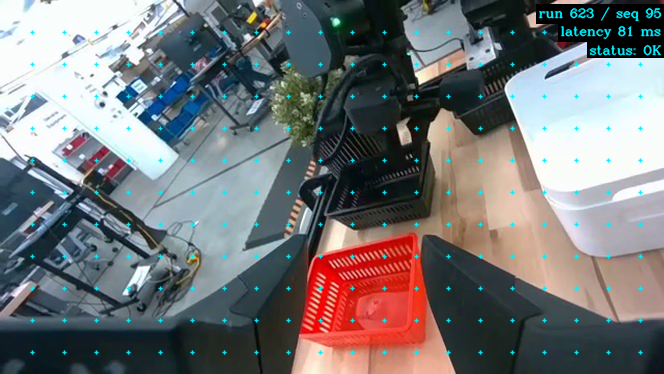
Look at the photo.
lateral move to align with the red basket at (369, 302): Right: 3 centimeters.
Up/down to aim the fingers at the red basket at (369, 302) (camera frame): Down.
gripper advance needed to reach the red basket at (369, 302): 25 centimeters.
